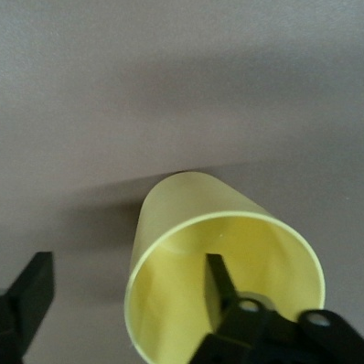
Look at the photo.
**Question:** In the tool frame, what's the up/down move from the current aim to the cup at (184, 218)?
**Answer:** 4.0cm up.

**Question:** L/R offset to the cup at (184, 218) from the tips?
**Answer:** 2.3cm to the right.

